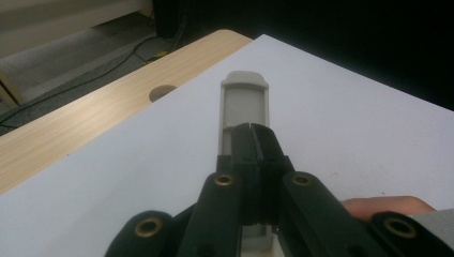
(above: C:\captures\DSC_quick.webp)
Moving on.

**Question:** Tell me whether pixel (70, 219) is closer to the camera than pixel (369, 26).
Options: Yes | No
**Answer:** Yes

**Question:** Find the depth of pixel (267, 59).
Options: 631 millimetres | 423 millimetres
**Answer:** 423 millimetres

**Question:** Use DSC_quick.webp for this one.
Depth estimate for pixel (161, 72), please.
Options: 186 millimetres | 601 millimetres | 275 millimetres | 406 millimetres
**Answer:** 406 millimetres

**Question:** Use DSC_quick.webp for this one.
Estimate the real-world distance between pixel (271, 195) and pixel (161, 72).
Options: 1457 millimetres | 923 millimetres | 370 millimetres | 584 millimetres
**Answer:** 370 millimetres

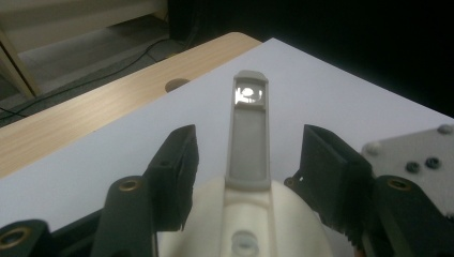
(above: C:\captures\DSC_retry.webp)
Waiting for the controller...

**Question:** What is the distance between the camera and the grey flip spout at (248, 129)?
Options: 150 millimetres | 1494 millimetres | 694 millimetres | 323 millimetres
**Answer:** 150 millimetres

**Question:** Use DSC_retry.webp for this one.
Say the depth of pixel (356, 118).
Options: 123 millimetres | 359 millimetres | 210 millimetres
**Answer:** 359 millimetres

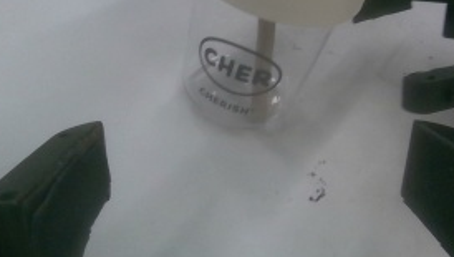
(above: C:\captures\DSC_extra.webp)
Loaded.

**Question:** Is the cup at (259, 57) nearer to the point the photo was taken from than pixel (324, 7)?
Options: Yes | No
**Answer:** No

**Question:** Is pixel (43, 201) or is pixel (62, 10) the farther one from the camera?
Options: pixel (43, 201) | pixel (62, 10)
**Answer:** pixel (62, 10)

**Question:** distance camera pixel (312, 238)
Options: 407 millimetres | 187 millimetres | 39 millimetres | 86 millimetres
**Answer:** 187 millimetres

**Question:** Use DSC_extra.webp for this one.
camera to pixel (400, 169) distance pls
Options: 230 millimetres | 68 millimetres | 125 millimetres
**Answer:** 230 millimetres

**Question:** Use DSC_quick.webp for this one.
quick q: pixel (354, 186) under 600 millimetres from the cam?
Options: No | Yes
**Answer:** Yes

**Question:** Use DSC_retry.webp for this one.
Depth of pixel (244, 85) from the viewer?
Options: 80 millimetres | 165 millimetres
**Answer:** 165 millimetres

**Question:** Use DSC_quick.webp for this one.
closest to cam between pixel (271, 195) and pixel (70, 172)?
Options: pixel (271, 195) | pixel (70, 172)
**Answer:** pixel (271, 195)

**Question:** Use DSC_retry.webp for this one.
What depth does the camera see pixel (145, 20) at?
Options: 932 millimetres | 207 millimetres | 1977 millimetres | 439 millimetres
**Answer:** 1977 millimetres

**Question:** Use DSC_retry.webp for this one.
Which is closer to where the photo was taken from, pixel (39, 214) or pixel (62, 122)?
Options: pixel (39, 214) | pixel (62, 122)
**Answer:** pixel (39, 214)

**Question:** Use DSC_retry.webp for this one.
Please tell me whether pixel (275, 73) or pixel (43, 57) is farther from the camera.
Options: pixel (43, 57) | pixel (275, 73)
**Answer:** pixel (43, 57)

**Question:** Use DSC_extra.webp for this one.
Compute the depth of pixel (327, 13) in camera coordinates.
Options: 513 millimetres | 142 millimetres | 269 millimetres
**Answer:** 142 millimetres

